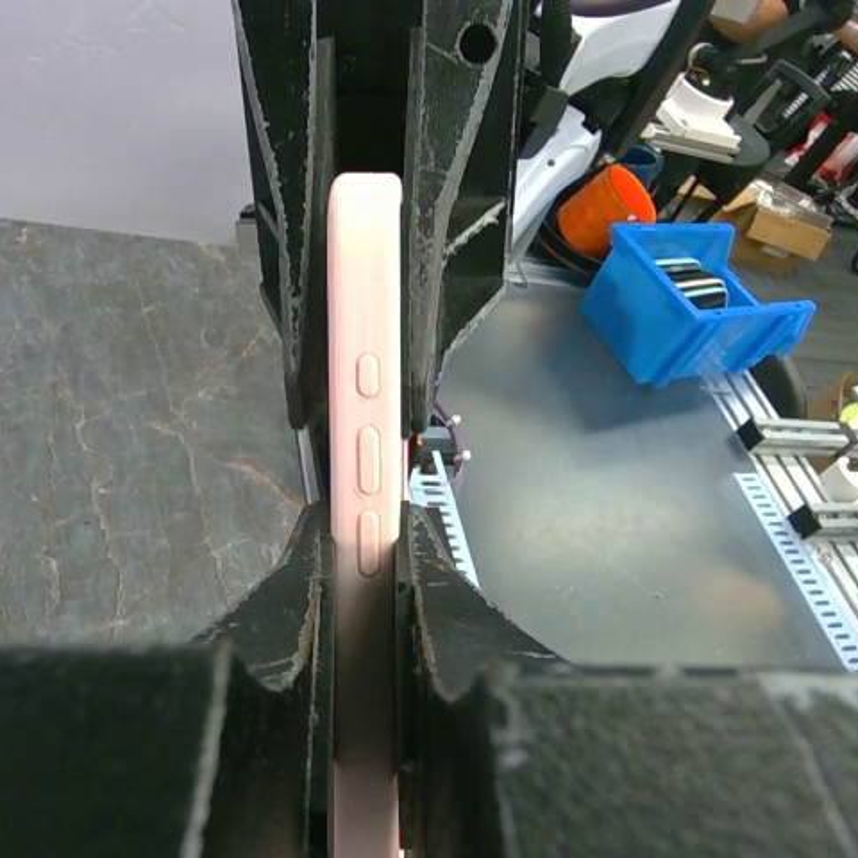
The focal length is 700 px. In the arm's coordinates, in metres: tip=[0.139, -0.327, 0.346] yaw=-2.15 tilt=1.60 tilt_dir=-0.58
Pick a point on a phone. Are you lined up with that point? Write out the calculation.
Phone: pixel (363, 222)
Spot straight below the gripper: (231, 841)
Gap right in the image ≈ -0.015 m, ignoring height (the point only appears right of the landing spot because of the viewpoint)
Gap up in the image ≈ 0.016 m
Image right, in the arm's axes = (cos(yaw), sin(yaw)) = (cos(-2.15), sin(-2.15)) = (-0.547, -0.837)
Image up, in the arm's axes = (-sin(yaw), cos(yaw)) = (0.837, -0.547)
Move = gap right * image right + gap up * image up = -0.015 * (-0.547, -0.837) + 0.016 * (0.837, -0.547) = (0.022, 0.004) m
Target = tip + move = (0.139, -0.327) + (0.022, 0.004) = (0.161, -0.323) m
Distance to move = sqrt(0.022^2 + 0.004^2) = 0.022 m
Lined up (within 0.02 m)? 0.022 >= 0.02, so no
